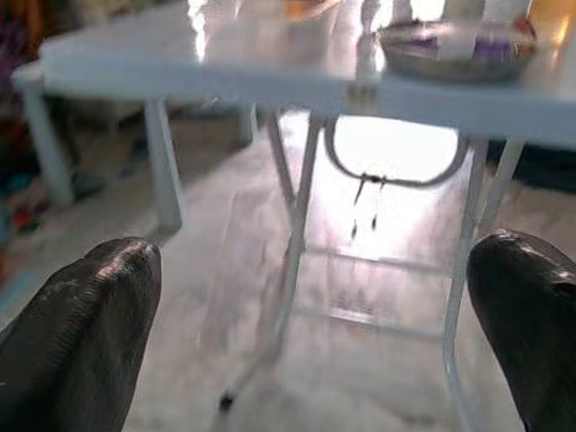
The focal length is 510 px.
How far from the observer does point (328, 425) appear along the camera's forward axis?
98.9 cm

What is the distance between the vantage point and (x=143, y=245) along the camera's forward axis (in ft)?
0.316

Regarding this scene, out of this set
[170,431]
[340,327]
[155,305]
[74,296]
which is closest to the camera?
[74,296]

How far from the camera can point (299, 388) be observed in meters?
1.065

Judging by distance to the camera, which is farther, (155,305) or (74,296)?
(155,305)

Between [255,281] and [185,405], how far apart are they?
0.413 m

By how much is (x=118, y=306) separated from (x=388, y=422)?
1025 millimetres

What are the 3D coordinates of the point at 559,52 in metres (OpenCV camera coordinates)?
(0.302, -0.182, 0.571)

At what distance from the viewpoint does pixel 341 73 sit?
0.506 meters

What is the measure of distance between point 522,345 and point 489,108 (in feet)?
1.408

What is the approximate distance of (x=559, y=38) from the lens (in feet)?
1.922

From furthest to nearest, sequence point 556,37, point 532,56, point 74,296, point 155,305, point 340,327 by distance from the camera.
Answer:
point 340,327 → point 556,37 → point 532,56 → point 155,305 → point 74,296

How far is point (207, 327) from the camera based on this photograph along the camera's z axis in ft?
4.004

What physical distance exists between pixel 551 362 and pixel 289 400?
103.4 cm

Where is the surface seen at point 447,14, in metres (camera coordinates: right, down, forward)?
(0.193, -0.244, 0.623)

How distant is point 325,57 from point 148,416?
2.643 ft

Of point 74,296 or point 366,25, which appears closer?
point 74,296

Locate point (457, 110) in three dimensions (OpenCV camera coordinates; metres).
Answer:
(0.158, -0.098, 0.476)

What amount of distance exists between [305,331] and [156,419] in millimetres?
391

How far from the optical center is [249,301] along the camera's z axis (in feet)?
4.256

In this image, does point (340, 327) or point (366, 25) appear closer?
point (366, 25)

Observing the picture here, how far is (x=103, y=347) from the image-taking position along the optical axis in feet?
0.235

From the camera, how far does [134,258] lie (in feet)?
0.293
